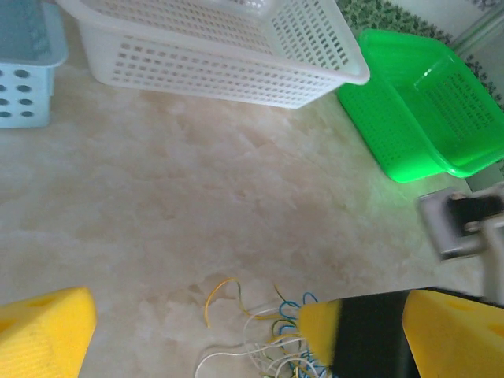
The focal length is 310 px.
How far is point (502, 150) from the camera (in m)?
0.526
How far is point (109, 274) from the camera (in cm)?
24.5
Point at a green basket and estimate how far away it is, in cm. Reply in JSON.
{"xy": [426, 117], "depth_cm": 65.6}
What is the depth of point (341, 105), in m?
0.526
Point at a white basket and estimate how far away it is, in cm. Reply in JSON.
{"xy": [247, 59], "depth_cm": 29.4}
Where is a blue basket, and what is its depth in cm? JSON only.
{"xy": [20, 31], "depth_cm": 29.8}
